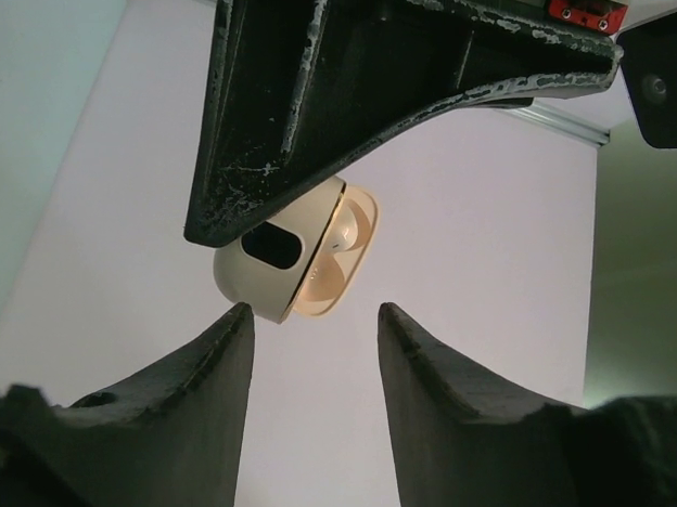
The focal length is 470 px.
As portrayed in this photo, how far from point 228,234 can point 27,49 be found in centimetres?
52.6

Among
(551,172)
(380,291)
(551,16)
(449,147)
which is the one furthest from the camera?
(551,172)

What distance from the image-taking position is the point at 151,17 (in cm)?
76.7

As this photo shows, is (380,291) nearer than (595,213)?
Yes

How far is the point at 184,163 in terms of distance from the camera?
0.735 meters

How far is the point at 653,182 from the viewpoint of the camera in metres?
1.204

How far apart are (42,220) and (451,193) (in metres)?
0.672

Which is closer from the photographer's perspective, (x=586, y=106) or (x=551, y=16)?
(x=551, y=16)

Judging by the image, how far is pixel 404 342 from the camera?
10.5 centimetres

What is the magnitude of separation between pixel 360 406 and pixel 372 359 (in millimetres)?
77

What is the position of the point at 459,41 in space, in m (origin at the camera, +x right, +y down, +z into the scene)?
(0.031, -0.054, 0.120)

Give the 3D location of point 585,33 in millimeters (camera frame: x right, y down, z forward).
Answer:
(63, -57, 122)

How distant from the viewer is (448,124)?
0.885 meters

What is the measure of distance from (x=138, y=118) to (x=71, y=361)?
1.257 feet

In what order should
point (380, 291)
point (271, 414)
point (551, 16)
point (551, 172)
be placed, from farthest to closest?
point (551, 172) > point (380, 291) > point (271, 414) > point (551, 16)

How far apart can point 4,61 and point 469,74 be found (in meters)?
0.534

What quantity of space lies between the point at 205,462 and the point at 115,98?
2.536 ft

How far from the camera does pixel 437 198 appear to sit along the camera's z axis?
851 millimetres

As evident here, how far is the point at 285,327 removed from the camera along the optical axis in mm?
731

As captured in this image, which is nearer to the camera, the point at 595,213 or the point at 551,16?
the point at 551,16

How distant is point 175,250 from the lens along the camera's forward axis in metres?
0.705

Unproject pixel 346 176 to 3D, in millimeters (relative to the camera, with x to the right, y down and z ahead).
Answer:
(13, -133, 803)

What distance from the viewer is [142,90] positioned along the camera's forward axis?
2.423 ft
